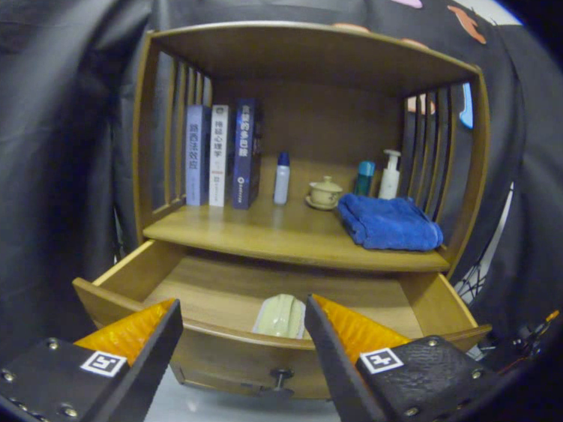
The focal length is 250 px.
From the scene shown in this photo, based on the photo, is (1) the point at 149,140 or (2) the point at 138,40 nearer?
(1) the point at 149,140

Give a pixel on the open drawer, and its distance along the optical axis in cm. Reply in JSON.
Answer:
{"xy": [211, 289], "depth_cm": 40.5}

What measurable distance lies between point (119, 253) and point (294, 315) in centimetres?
81.2

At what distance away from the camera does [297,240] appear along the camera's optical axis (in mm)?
403

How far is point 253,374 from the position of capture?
22.0 centimetres

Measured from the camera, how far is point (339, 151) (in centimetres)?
64.5

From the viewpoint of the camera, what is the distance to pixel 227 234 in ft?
1.30

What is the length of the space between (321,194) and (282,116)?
0.27 meters

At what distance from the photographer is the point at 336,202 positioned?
58.8 centimetres

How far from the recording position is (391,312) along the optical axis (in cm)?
38.6

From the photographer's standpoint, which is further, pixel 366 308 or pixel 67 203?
pixel 67 203

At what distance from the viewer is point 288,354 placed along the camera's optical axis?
0.20 meters

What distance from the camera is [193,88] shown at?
1.492 feet

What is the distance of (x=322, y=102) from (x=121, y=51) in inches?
26.73

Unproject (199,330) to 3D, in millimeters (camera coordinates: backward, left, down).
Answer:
(-195, 72, 130)

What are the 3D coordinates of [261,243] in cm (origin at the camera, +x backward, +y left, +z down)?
(-37.9, 3.1, 5.8)

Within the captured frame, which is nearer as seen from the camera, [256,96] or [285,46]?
[285,46]

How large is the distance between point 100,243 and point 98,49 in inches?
28.38
